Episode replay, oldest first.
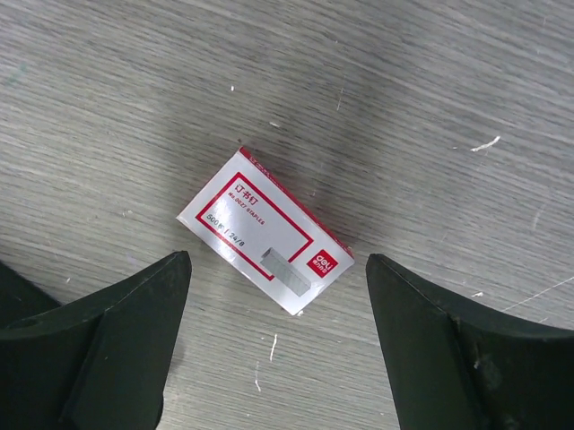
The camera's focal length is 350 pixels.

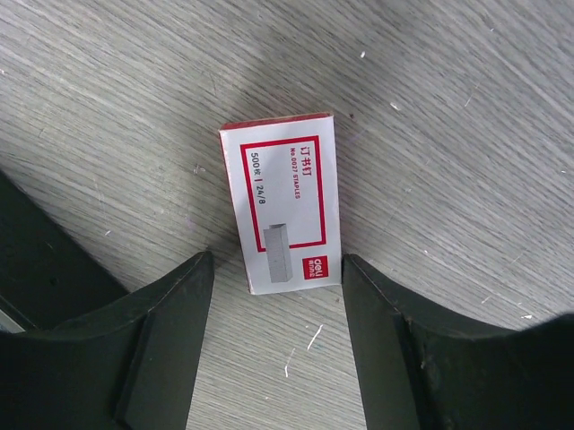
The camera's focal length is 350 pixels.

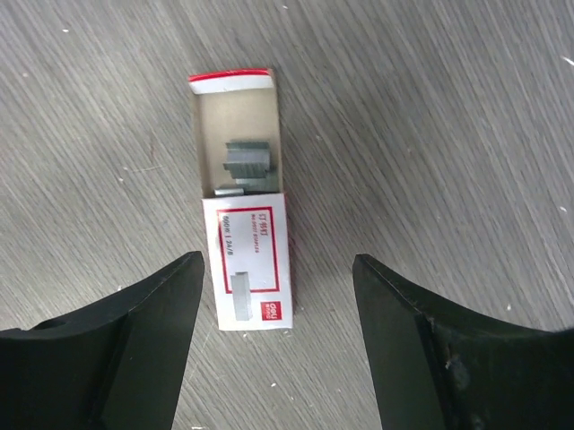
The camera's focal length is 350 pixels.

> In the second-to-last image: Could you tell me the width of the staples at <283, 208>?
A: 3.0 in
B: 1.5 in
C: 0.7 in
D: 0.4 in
B
